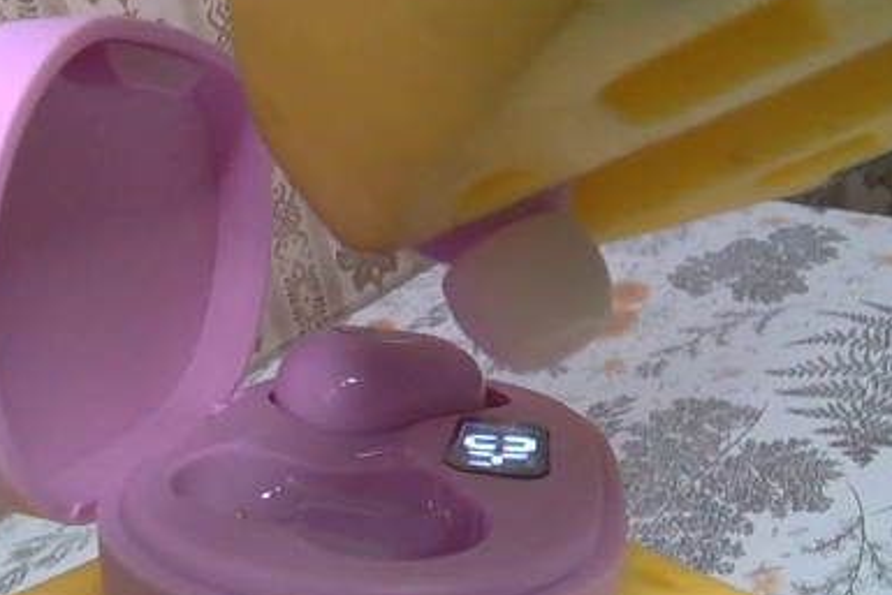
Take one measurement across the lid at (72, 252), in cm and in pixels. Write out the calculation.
Physical span ≈ 3.8 cm
Endpoints: (42, 517), (100, 16)
Span in pixels = sqrt((100 - 42)^2 + (517 - 16)^2) = 504 px
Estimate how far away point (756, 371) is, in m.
0.509
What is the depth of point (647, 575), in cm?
7.7
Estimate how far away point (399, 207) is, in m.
0.049
